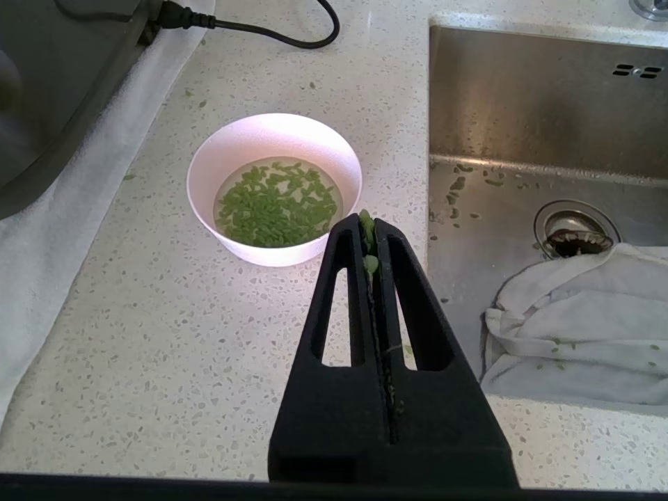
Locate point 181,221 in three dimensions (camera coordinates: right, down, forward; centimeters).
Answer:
(-11.8, -2.2, 34.5)

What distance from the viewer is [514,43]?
44.0 cm

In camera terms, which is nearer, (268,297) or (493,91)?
(268,297)

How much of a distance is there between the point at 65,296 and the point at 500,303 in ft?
1.23

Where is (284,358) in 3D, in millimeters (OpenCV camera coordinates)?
(-33, 71, 295)

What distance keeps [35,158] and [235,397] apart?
0.600 ft

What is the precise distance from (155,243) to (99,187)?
0.07 metres

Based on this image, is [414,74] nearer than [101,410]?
No

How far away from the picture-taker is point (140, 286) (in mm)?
318

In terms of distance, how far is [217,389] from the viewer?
0.28 m

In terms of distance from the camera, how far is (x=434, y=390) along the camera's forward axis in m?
0.08

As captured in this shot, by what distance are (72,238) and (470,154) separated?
0.43 metres

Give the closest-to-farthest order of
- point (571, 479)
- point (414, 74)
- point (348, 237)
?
point (348, 237) < point (571, 479) < point (414, 74)

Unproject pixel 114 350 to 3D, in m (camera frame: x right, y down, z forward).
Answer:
(-0.147, 0.067, 0.295)

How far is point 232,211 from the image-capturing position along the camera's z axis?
1.054 ft

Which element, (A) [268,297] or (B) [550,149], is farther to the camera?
(B) [550,149]

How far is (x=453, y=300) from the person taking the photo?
45.3cm

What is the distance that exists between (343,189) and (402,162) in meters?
0.08

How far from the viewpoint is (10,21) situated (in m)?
0.23

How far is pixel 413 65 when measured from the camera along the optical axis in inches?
17.28

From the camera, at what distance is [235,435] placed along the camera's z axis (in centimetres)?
26.9

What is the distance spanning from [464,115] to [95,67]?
37.4 centimetres

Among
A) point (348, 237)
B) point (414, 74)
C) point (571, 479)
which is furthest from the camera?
point (414, 74)
